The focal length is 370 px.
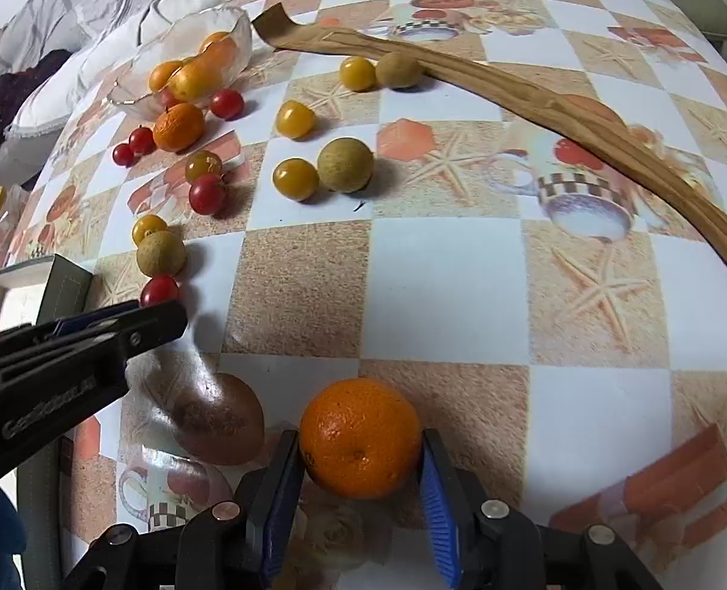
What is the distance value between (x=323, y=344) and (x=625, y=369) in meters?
0.124

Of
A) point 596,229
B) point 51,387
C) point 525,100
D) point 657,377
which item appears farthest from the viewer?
point 525,100

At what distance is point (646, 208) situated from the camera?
137mm

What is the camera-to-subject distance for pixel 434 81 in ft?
0.631

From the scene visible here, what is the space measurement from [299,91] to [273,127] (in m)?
0.036

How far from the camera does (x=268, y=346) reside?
0.154 metres

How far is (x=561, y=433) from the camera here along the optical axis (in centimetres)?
11.5

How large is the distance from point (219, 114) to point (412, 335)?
19.7cm

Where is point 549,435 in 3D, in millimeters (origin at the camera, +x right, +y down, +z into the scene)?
(69, 49, 116)

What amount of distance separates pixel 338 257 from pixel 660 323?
0.145 meters

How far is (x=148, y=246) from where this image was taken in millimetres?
166

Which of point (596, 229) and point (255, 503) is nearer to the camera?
point (255, 503)

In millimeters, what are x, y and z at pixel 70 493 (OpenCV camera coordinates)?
(-190, 118, 154)

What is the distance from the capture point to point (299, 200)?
0.173 m

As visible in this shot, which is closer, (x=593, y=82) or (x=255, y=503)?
(x=255, y=503)

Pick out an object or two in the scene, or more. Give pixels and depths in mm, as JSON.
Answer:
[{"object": "orange", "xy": [361, 438], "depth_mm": 98}, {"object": "table", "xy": [445, 287], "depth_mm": 146}]

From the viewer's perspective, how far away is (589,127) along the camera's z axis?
0.149 m

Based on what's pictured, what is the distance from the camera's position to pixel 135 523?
0.138 metres
